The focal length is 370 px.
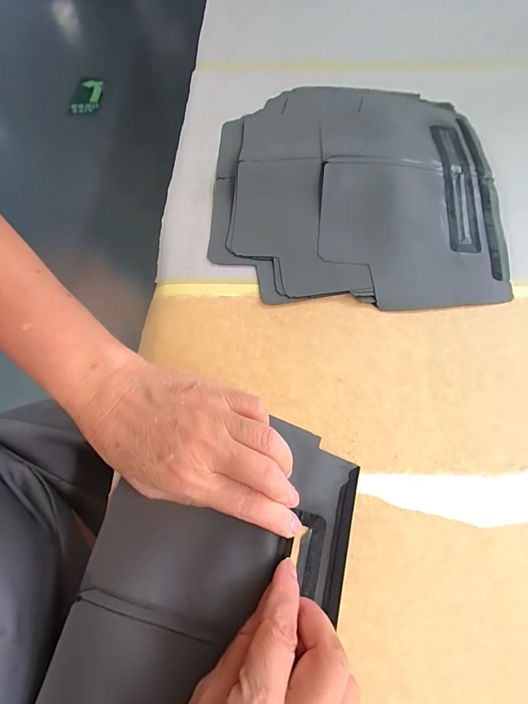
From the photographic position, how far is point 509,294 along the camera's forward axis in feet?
1.06

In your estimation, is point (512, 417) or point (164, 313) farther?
point (164, 313)

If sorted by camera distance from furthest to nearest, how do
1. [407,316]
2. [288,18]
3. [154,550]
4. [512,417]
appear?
1. [288,18]
2. [407,316]
3. [512,417]
4. [154,550]

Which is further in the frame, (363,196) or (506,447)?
(363,196)

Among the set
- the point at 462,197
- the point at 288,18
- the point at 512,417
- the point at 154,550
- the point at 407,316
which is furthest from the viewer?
the point at 288,18

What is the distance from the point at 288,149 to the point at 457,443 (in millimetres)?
322

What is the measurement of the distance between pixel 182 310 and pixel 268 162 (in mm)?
179

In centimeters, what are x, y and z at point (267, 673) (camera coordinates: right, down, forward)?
(0.1, 15.0, 17.2)

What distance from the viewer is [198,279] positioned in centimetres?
34.0

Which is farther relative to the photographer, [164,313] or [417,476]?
[164,313]

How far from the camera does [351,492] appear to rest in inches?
10.19

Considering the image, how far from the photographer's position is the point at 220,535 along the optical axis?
0.824ft

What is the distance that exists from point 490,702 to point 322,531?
12.5 centimetres

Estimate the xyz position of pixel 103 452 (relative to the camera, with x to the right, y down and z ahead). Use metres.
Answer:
(-0.100, 0.063, 0.230)

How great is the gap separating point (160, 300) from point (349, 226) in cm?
18.7

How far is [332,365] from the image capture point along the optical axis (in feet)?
0.99

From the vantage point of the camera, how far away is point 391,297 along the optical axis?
1.062 ft

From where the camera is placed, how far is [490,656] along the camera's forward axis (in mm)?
219

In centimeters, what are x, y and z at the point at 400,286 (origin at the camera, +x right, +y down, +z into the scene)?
(12.1, -5.8, 32.6)

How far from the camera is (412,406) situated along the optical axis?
28.7 centimetres

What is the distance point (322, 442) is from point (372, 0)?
872 millimetres

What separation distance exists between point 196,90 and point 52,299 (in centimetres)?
36.2

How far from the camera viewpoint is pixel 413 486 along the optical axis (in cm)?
26.1
